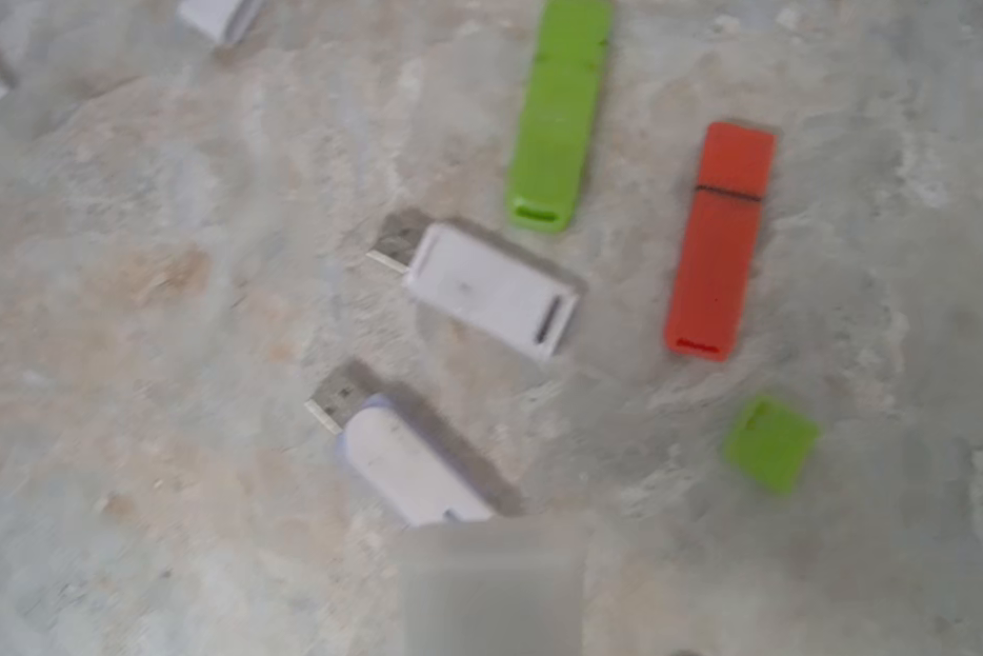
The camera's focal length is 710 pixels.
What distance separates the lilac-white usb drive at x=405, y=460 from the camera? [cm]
19.0 cm
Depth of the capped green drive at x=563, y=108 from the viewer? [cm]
18.9 cm
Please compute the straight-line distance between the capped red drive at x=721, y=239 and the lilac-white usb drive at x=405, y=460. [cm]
9.9 cm
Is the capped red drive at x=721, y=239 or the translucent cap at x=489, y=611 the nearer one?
the translucent cap
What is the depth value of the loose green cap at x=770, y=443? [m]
0.177 m
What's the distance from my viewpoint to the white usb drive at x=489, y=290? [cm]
18.7 cm
